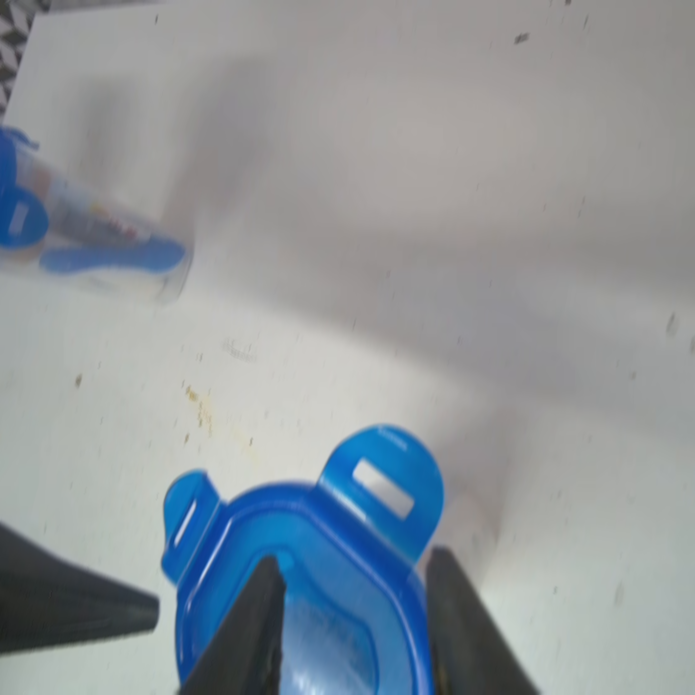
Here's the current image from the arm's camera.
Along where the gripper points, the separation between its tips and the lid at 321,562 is 14mm.
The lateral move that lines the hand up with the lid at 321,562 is 3mm left.
